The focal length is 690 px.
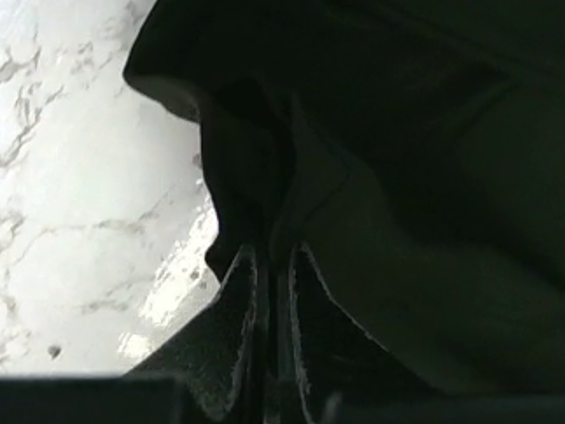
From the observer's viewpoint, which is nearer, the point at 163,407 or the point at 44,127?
the point at 163,407

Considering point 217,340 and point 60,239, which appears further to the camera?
point 60,239

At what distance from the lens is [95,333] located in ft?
0.871

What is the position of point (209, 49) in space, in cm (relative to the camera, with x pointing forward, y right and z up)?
(22.3, -2.4, 5.3)

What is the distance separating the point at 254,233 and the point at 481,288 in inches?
5.70

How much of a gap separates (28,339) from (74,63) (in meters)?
0.107

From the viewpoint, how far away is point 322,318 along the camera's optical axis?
10.1 centimetres

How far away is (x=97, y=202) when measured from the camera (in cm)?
24.3

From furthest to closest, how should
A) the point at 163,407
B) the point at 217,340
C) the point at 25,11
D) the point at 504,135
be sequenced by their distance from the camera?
1. the point at 504,135
2. the point at 25,11
3. the point at 217,340
4. the point at 163,407

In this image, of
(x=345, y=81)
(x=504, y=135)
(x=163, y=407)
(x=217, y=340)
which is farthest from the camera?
(x=504, y=135)

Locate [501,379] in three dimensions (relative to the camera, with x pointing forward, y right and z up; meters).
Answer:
(0.292, 0.092, -0.070)

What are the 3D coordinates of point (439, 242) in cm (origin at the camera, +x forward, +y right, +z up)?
(26.5, 6.0, -1.2)

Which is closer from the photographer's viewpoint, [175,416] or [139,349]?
[175,416]

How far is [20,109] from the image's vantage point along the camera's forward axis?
22.4 centimetres

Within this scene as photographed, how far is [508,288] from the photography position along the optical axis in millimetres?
281

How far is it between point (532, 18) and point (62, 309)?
0.201m

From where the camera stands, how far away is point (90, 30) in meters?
0.218

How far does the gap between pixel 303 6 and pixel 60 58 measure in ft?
0.264

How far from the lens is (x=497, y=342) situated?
28.5cm

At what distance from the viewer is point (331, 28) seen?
227mm

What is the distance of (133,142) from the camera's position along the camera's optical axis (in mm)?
237

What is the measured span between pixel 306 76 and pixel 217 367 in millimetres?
166

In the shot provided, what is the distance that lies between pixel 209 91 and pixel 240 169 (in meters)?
0.053
